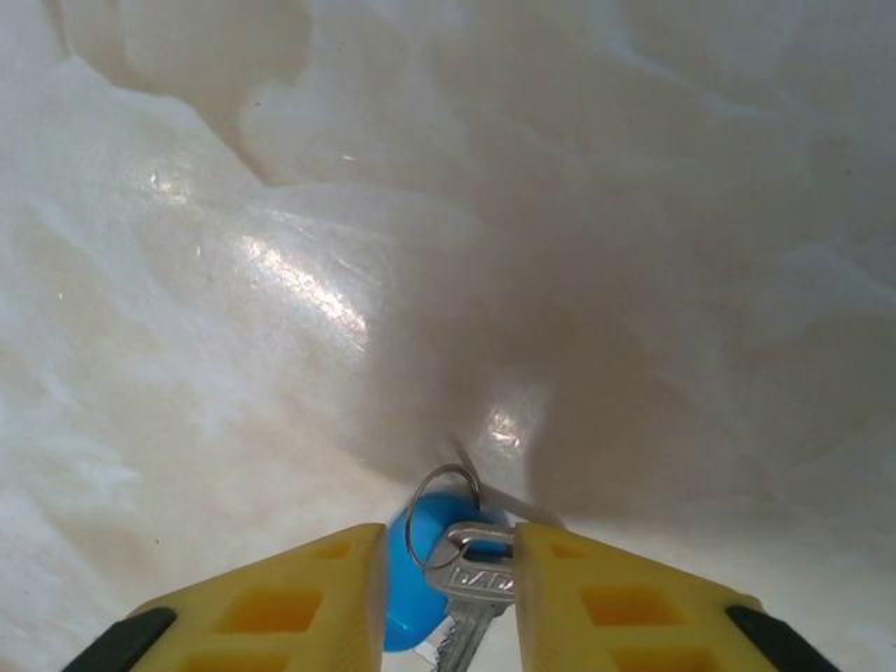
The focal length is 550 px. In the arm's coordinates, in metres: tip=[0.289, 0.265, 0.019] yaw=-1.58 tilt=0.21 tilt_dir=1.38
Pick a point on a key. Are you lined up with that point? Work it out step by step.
Key: at (478, 581)
Where the gripper would land: (460, 519)
Error right in the picture ≈ 0.004 m
Error up in the picture ≈ -0.015 m
Picture right, in the arm's axes = (cos(yaw), sin(yaw)) = (cos(-1.58), sin(-1.58)) = (-0.009, -1.000)
Picture up, in the arm's axes = (-sin(yaw), cos(yaw)) = (1.000, -0.009)
Move = error right · picture right + error up · picture up = 0.004 · (-0.009, -1.000) + (-0.015) · (1.000, -0.009) = (-0.015, -0.004) m
Goal = tip + move = (0.289, 0.265) + (-0.015, -0.004) = (0.274, 0.261) m
Length of the move = √((-0.015)² + (-0.004)²) = 0.016 m
Lined up (within 0.02 m)? 0.016 < 0.02, so yes
